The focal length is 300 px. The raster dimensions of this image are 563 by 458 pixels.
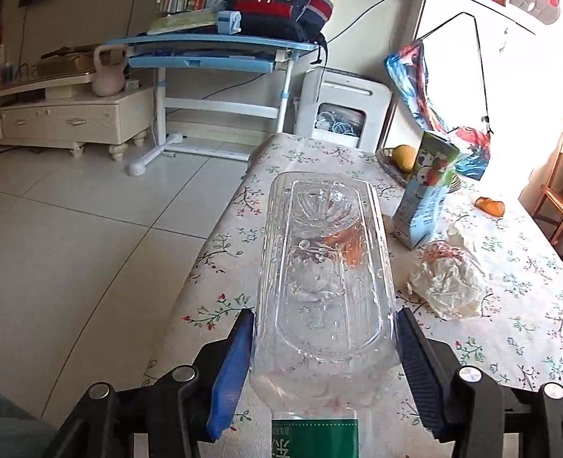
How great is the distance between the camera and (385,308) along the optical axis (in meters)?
0.105

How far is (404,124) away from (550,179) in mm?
834

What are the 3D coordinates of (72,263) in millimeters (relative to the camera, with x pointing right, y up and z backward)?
(-660, -99, -779)

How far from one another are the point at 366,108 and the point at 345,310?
118.5cm

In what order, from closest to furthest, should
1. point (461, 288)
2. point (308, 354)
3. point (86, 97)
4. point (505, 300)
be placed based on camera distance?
1. point (308, 354)
2. point (461, 288)
3. point (505, 300)
4. point (86, 97)

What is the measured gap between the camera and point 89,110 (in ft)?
3.690

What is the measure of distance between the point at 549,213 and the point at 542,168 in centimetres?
24.9

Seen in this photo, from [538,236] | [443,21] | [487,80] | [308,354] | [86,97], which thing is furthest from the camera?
[86,97]

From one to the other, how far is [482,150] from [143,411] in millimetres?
1382

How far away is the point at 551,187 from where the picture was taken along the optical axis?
1058 millimetres

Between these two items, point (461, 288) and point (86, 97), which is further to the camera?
point (86, 97)

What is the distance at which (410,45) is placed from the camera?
3.020 feet

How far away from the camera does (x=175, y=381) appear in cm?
7.4

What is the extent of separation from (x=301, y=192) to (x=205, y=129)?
1.519 m

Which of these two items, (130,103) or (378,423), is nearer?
(378,423)

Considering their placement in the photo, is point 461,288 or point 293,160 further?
point 293,160

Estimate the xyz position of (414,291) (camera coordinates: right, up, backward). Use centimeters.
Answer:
(11.7, -5.5, -24.7)

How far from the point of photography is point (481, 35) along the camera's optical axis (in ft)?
2.692

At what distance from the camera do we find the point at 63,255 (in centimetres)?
79.7

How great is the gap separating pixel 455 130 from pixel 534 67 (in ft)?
1.697

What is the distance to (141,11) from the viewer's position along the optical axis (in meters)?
1.161

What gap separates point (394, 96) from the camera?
43.48 inches

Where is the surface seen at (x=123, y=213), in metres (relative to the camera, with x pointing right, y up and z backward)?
(-0.579, 0.058, -1.001)
